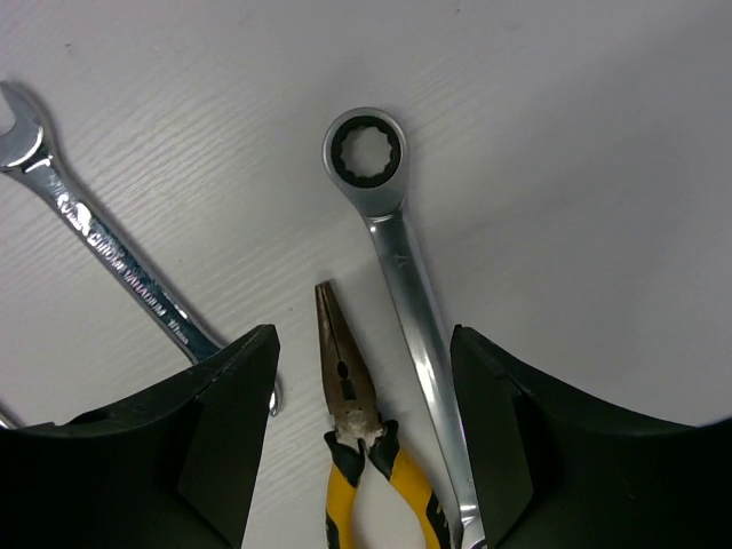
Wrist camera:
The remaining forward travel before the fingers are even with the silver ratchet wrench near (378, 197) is 2 in.
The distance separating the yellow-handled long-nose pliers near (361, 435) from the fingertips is 3 in.
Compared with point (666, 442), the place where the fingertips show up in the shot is higher.
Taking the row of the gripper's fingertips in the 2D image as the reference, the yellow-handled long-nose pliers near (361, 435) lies below it.
